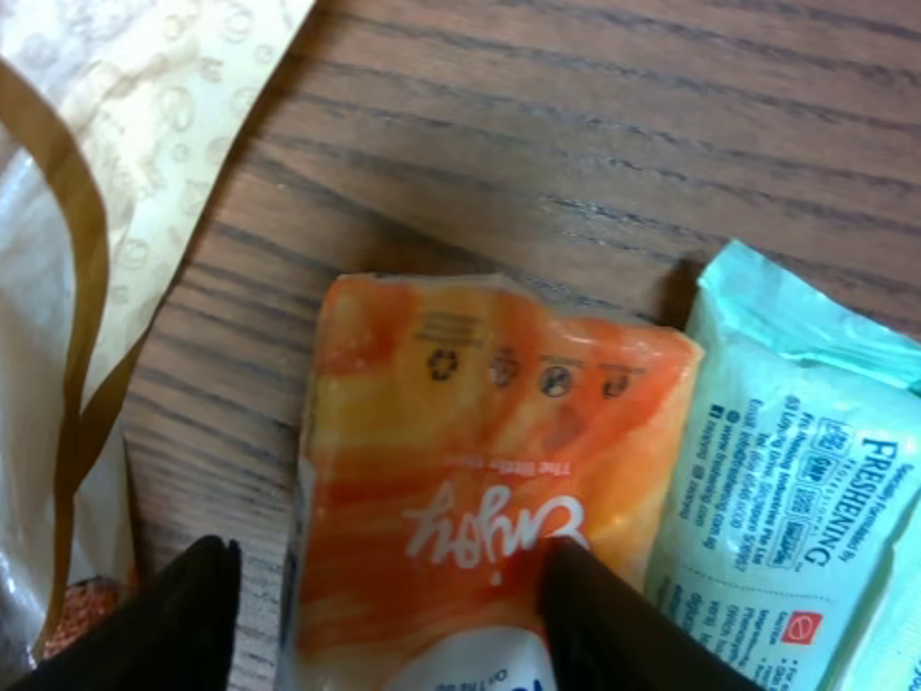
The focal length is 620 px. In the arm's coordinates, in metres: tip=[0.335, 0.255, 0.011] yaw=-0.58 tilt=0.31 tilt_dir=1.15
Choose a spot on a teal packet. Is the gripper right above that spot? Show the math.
Teal packet: pixel (833, 559)
Where the gripper would land: (393, 571)
Offset right in the image ≈ 0.062 m
Offset up in the image ≈ 0.006 m
Image right, in the arm's axes = (cos(yaw), sin(yaw)) = (cos(-0.58), sin(-0.58)) = (0.836, -0.548)
Image up, in the arm's axes = (-sin(yaw), cos(yaw)) = (0.548, 0.836)
Move = offset right × image right + offset up × image up = 0.062 × (0.836, -0.548) + 0.006 × (0.548, 0.836) = (0.055, -0.029) m
New position = tip + move = (0.335, 0.255) + (0.055, -0.029) = (0.390, 0.226) m
Length of the move = √(0.055² + (-0.029)²) = 0.062 m
Lined up (within 0.02 m)? 0.062 ≥ 0.02, so no
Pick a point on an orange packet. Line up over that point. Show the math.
Orange packet: pixel (492, 428)
Where the gripper would land: (393, 571)
Offset right in the image ≈ 0.014 m
Offset up in the image ≈ 0.025 m
Image right, in the arm's axes = (cos(yaw), sin(yaw)) = (cos(-0.58), sin(-0.58)) = (0.836, -0.548)
Image up, in the arm's axes = (-sin(yaw), cos(yaw)) = (0.548, 0.836)
Move = offset right × image right + offset up × image up = 0.014 × (0.836, -0.548) + 0.025 × (0.548, 0.836) = (0.025, 0.013) m
New position = tip + move = (0.335, 0.255) + (0.025, 0.013) = (0.360, 0.268) m
Length of the move = √(0.025² + 0.013²) = 0.028 m
Lined up before the move (within 0.02 m)? 0.028 ≥ 0.02, so no
